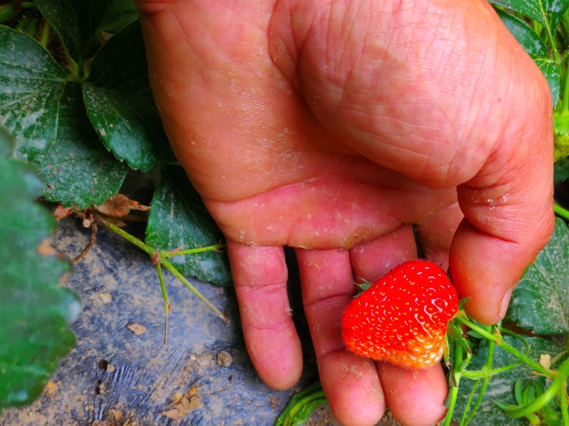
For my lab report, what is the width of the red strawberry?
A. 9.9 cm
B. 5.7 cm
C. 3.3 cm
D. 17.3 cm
C
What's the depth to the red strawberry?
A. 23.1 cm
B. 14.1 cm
A
